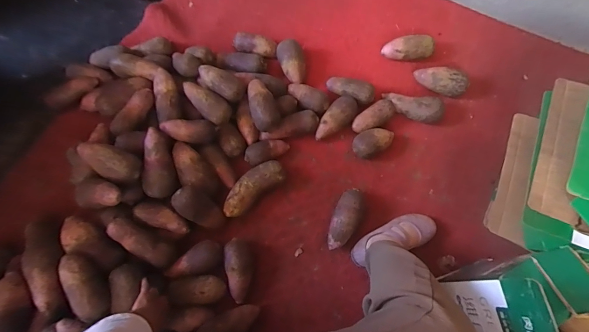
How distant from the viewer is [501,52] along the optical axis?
42.67 inches

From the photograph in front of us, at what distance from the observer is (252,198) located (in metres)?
0.829

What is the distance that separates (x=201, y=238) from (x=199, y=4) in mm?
793

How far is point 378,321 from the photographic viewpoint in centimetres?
46.3

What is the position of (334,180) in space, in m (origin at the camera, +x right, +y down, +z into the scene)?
(0.114, 0.042, 0.913)

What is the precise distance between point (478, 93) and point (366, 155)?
0.449 m

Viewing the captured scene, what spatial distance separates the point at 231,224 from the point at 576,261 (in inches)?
26.54

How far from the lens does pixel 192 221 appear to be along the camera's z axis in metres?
0.766

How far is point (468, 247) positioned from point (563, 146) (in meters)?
0.333

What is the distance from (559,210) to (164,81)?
0.937m

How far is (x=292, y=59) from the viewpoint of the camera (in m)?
0.967

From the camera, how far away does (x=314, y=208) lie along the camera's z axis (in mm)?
878

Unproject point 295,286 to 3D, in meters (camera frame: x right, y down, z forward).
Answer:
(0.003, 0.305, 0.813)

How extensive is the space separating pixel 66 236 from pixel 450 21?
1.272m

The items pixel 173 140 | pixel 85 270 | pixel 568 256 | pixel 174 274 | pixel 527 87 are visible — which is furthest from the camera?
pixel 527 87

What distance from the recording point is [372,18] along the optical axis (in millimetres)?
1128

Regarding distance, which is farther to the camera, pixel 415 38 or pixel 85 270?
pixel 415 38

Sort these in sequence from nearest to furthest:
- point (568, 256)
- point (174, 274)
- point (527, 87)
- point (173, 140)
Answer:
1. point (568, 256)
2. point (174, 274)
3. point (173, 140)
4. point (527, 87)

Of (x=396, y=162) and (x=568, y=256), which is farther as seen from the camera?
(x=396, y=162)

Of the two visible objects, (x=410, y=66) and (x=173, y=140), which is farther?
(x=410, y=66)

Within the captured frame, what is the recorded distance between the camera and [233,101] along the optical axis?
87.4cm

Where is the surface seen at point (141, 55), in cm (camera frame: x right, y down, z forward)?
(-43.7, -31.5, 91.4)

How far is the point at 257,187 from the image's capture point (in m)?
0.832
